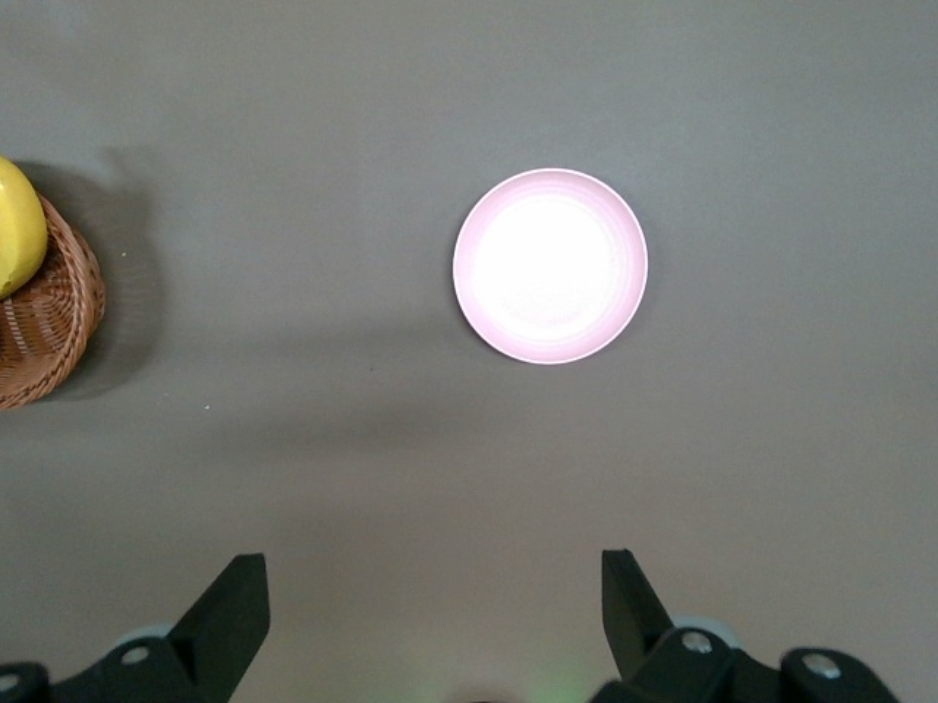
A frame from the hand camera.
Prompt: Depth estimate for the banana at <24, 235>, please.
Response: Measured from the camera, the banana at <24, 235> is 50.0 cm away.

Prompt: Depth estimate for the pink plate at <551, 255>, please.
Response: Measured from the camera, the pink plate at <551, 255> is 58.5 cm away.

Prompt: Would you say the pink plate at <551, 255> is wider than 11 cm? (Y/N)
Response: Y

